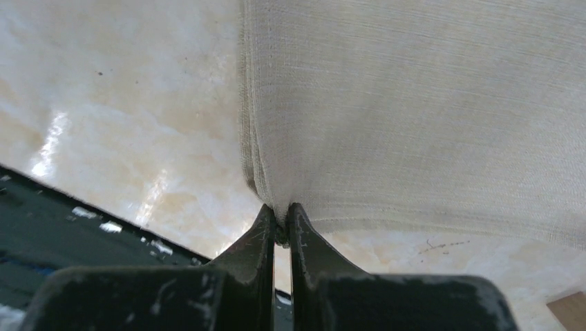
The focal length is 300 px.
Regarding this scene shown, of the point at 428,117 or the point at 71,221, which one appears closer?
the point at 428,117

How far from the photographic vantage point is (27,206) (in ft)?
0.56

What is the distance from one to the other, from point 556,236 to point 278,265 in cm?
19.1

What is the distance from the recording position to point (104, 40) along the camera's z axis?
0.13 metres

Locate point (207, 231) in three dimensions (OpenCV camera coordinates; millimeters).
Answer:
(-52, 39, 182)

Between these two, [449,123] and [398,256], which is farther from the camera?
[398,256]

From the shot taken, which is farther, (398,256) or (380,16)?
(398,256)

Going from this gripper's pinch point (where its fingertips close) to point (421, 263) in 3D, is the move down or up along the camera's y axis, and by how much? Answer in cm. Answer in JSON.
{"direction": "down", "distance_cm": 4.4}

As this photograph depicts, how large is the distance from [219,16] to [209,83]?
0.03 metres

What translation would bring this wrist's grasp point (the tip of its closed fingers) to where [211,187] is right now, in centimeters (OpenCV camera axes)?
(-4.1, -0.9, 1.7)

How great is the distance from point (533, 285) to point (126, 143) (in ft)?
0.93

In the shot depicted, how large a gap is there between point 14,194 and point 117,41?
0.371 ft

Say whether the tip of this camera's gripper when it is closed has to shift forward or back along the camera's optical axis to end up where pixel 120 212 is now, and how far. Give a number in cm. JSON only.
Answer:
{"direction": "forward", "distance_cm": 2.5}

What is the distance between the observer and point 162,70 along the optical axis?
13.2cm

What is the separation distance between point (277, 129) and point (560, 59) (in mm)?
129

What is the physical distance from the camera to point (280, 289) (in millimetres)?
211

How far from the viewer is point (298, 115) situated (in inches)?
5.62

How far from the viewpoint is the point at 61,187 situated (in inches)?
6.49

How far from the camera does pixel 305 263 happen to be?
76 millimetres

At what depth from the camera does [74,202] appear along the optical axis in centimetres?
17.0

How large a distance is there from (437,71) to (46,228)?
0.23 metres

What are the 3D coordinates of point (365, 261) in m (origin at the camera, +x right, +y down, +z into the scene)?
(0.048, 0.062, 0.197)

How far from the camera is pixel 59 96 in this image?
13.8 centimetres

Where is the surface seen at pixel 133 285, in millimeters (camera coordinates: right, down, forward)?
(-18, 13, 33)

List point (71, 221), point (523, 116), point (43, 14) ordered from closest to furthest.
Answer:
point (43, 14) → point (523, 116) → point (71, 221)

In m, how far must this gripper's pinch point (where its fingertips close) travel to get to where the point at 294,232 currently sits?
0.05

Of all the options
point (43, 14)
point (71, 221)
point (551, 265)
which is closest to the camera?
point (43, 14)
